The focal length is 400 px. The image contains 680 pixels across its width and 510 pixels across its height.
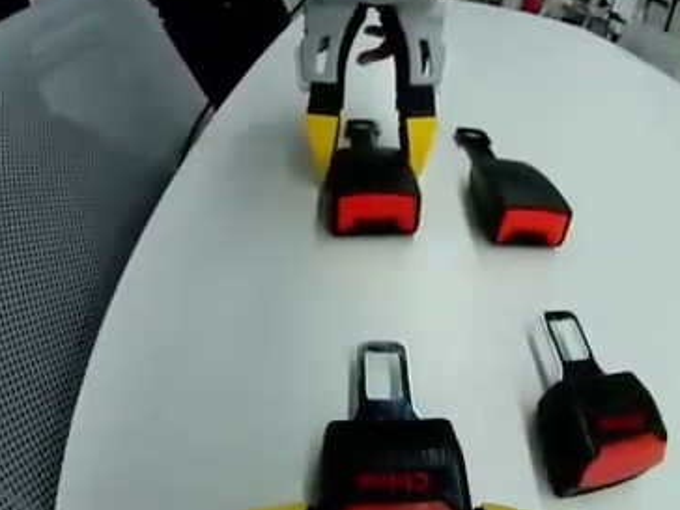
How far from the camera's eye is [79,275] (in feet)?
0.708

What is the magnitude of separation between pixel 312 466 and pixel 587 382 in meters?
0.117

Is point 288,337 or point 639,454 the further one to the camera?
point 288,337

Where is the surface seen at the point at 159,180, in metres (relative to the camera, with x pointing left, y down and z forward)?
(0.153, -0.067, 0.309)

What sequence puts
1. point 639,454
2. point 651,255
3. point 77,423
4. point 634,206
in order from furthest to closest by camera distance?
point 634,206 → point 651,255 → point 77,423 → point 639,454

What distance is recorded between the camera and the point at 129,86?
29.2 cm

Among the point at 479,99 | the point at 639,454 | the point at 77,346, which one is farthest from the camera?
the point at 479,99

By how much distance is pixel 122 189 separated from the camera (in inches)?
10.71

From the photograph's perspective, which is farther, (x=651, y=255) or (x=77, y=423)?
(x=651, y=255)

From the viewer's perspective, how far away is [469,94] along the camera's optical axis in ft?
1.378

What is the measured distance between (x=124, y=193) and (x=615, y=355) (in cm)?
34.4

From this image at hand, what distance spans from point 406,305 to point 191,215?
15.6 centimetres

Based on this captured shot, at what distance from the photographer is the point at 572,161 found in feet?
1.035

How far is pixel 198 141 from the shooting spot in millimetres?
337

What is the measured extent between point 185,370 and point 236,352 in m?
0.026

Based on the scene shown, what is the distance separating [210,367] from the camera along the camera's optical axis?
0.173 m

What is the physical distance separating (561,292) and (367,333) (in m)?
0.116

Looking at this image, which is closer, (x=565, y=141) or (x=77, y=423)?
(x=77, y=423)

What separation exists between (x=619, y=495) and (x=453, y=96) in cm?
40.9

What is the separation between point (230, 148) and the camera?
0.322 m

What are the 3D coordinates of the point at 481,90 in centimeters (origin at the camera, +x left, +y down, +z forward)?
(-16.4, -20.6, 43.4)

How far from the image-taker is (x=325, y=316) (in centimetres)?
19.2

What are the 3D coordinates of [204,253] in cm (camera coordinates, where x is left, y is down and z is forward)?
(8.1, -0.3, 22.8)
